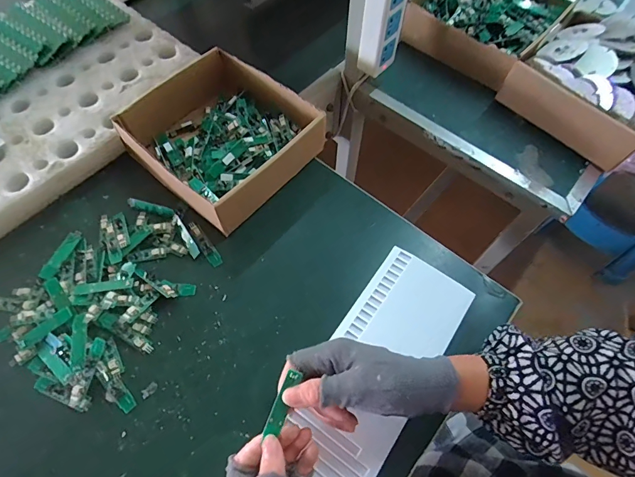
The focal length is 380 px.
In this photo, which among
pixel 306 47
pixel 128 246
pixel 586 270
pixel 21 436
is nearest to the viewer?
pixel 21 436

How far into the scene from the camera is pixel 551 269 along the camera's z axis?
1228 millimetres

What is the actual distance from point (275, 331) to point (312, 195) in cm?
18.7

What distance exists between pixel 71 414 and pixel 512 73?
68.5cm

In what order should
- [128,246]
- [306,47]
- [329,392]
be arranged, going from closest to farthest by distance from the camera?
1. [329,392]
2. [128,246]
3. [306,47]

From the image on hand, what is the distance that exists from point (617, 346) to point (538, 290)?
3.378ft

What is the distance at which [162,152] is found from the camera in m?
0.53

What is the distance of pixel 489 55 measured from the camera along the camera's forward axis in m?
0.56

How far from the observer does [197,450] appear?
0.37m

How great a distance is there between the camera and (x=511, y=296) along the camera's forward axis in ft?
1.47

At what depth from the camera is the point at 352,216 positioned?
49.6cm

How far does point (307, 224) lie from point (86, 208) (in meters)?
0.29

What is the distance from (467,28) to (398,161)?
600mm

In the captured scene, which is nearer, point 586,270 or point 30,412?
point 30,412

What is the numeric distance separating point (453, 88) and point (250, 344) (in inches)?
19.21

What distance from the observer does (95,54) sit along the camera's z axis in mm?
589

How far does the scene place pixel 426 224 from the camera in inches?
49.88

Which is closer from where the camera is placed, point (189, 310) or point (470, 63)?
point (189, 310)

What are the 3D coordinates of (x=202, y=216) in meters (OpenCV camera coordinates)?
(-0.147, -0.028, 0.491)

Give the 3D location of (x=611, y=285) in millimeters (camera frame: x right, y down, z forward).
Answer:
(943, 150, 1225)

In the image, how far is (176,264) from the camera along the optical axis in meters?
0.46

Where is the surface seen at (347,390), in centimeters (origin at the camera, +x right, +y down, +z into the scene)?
(2.4, 12.4, 31.4)
